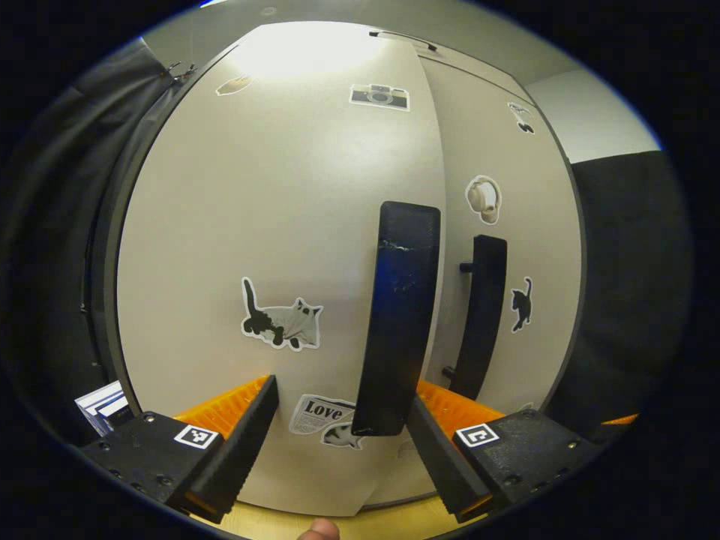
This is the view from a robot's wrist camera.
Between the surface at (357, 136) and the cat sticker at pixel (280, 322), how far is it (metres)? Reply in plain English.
The distance from the cat sticker at pixel (280, 322) to the surface at (357, 136) is 0.153 metres.

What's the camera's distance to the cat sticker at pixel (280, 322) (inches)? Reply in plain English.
Relative to the camera, the cat sticker at pixel (280, 322) sits at a depth of 5.4 inches.

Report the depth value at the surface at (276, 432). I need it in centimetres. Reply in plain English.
The surface at (276, 432) has a depth from the camera of 13.1 centimetres.

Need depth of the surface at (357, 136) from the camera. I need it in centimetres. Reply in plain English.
The surface at (357, 136) sits 14.8 centimetres from the camera.

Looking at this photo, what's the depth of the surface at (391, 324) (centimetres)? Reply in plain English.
The distance from the camera to the surface at (391, 324) is 10.4 centimetres.

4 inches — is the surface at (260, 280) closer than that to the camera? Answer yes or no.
no

